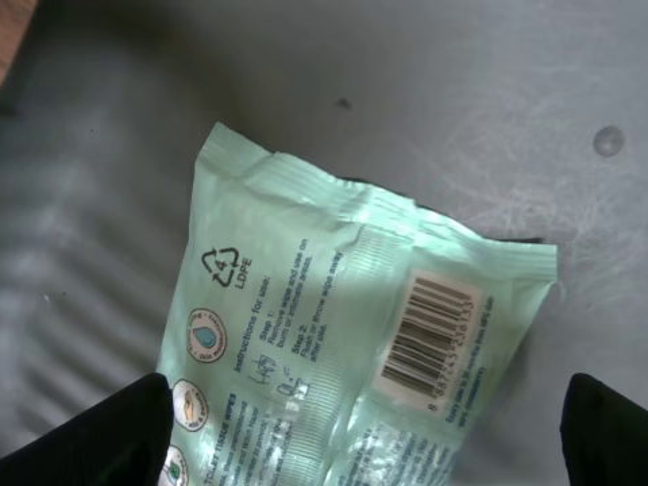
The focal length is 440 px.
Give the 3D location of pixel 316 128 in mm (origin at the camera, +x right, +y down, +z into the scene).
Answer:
(-2, -28, 109)

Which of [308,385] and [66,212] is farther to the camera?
[66,212]

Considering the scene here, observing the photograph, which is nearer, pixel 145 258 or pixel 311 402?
pixel 311 402

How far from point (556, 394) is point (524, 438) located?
1.4cm

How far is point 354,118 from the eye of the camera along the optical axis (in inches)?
4.16

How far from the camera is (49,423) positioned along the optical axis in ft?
0.47

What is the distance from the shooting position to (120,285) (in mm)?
129

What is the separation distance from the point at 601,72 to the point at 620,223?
35 mm

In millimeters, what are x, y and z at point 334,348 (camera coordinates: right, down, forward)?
(3, 25, 102)

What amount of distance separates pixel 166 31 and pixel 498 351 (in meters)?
0.11

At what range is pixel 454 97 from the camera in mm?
100

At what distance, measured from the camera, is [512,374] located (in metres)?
0.11

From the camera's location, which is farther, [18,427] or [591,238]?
[18,427]

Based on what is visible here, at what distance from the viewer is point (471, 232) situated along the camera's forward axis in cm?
10.4

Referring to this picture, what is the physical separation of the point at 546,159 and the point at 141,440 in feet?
0.34

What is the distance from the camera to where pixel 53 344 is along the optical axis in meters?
0.14

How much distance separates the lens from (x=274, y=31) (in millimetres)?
107
